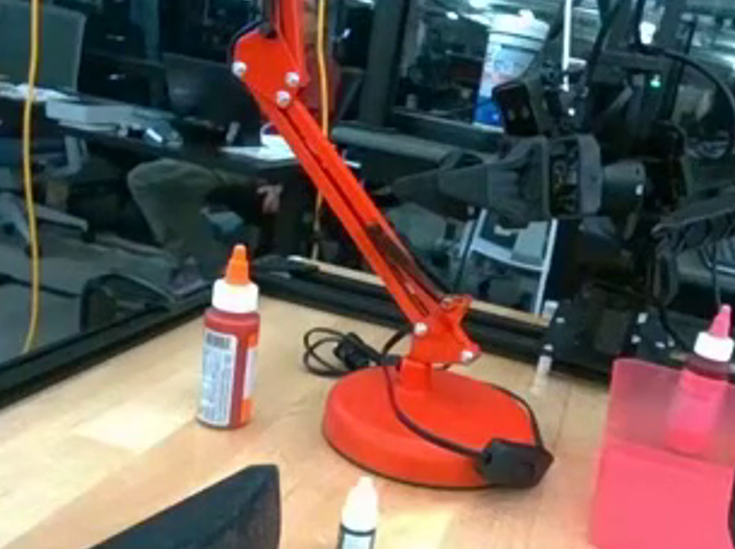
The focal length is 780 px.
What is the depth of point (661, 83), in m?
0.60
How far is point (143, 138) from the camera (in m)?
1.97
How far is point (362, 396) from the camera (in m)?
0.54
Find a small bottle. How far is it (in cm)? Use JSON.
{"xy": [232, 323], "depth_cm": 49.1}
